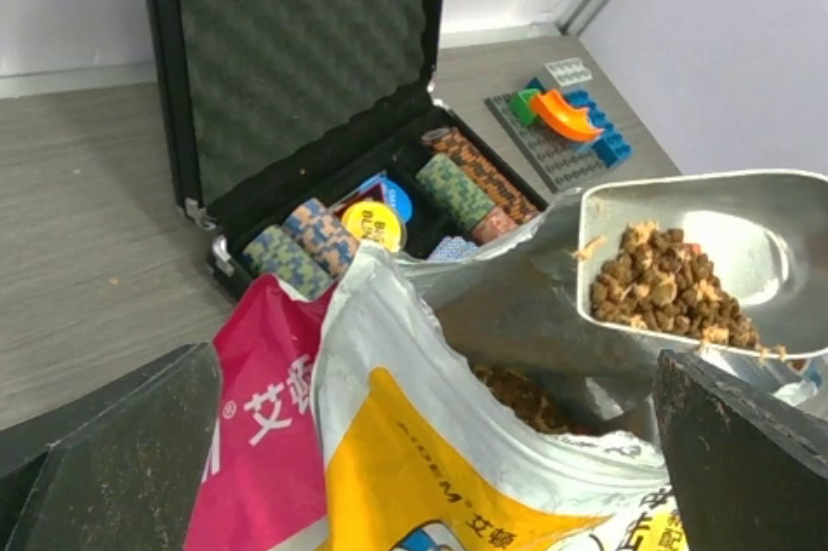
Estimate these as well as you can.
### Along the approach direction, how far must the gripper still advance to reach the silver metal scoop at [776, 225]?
5.8 inches.

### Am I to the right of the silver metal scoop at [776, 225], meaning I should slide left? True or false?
False.

